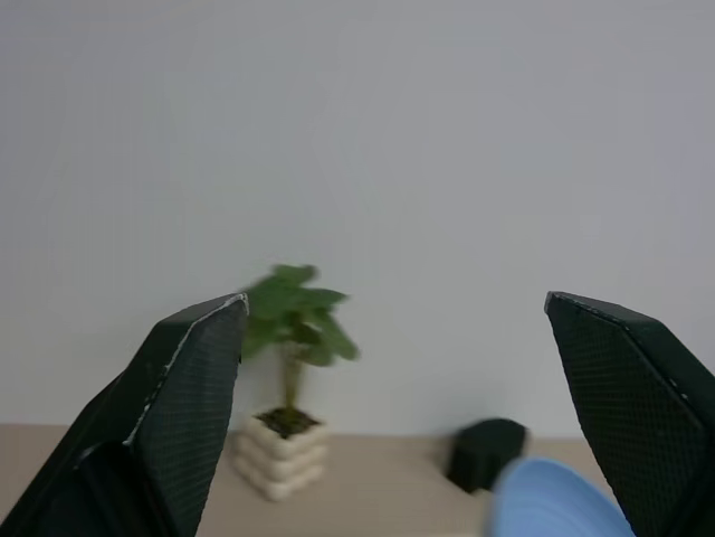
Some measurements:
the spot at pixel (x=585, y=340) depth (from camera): 85 mm
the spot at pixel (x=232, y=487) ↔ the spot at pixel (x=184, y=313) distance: 528 mm
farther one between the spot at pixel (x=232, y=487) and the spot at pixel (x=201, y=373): the spot at pixel (x=232, y=487)
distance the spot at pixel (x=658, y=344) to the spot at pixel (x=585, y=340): 16 mm
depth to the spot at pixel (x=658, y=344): 69 mm
